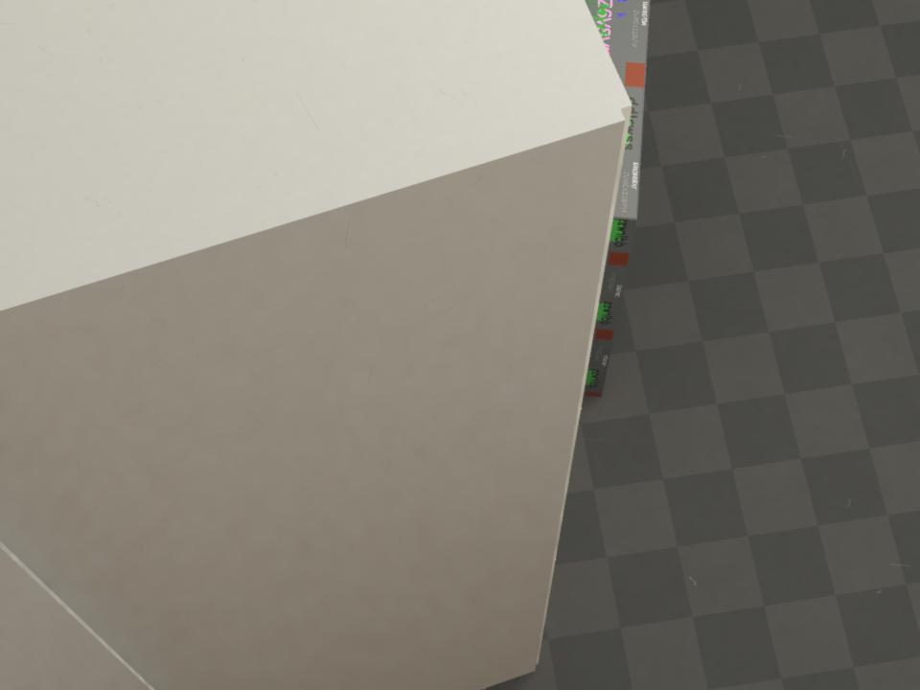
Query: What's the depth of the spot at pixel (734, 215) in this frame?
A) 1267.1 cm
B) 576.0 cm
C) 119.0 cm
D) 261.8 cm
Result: C
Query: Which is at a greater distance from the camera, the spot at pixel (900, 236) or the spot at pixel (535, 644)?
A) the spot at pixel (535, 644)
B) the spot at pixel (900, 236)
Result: B
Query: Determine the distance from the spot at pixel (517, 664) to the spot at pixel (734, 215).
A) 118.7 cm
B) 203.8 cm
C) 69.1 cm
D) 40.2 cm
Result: D
